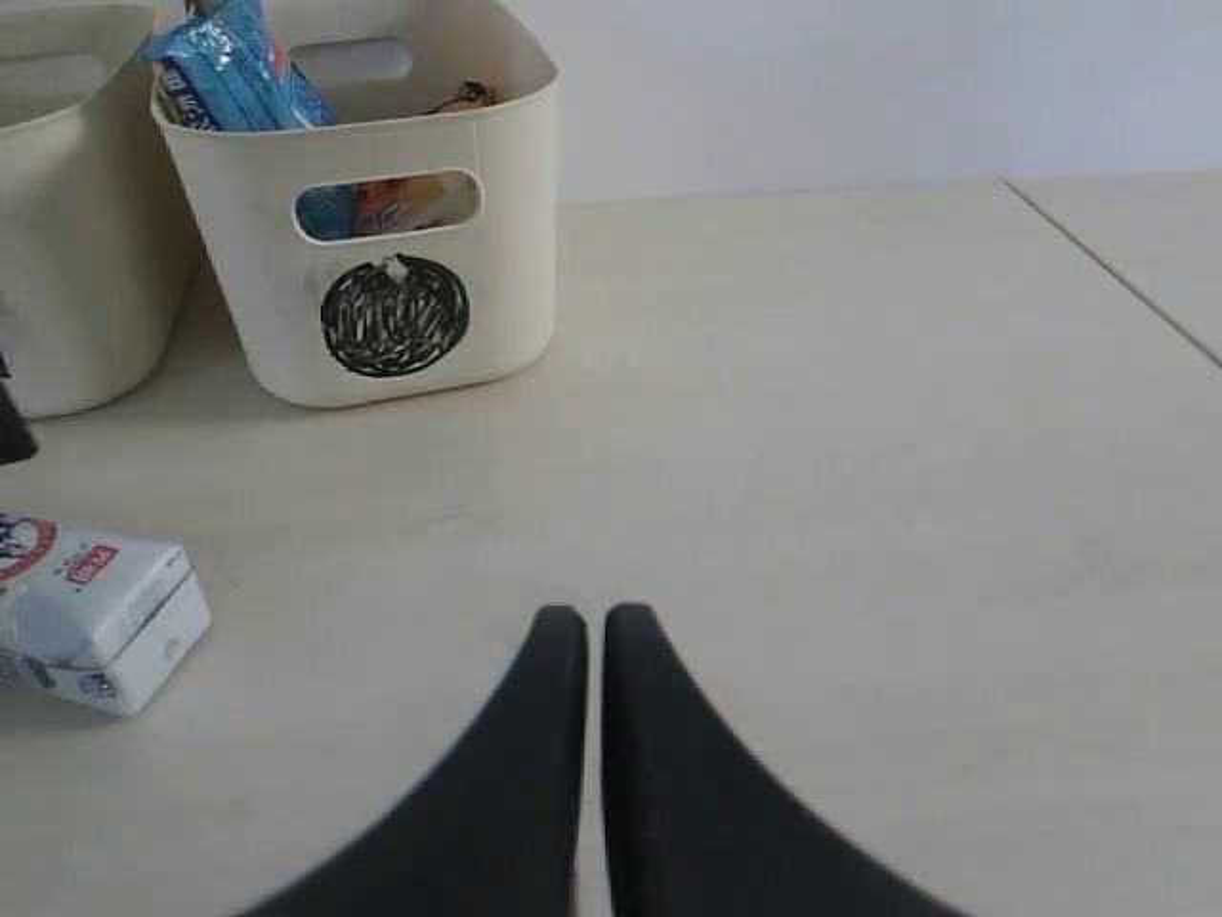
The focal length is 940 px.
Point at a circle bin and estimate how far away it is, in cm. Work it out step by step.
Position in the image: (485, 266)
Edges: (191, 203), (554, 203)
Size in the image = 554 - 191 = 363 px
True size: about 15.7 cm
Depth = focal length * true size / size in the image = 940 * 15.7 / 363 = 40.7 cm
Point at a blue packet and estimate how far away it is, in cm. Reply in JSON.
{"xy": [226, 77], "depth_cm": 41.8}
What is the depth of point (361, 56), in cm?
58.9
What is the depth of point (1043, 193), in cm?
66.3
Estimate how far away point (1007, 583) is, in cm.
36.7
